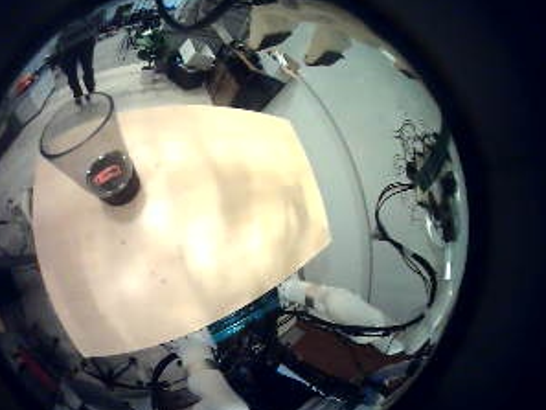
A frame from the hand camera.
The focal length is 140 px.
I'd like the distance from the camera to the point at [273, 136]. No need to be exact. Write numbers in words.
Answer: sixty-eight centimetres
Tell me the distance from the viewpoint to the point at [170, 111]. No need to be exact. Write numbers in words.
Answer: thirty-five centimetres
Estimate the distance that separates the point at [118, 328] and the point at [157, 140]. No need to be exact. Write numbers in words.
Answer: fifty-seven centimetres
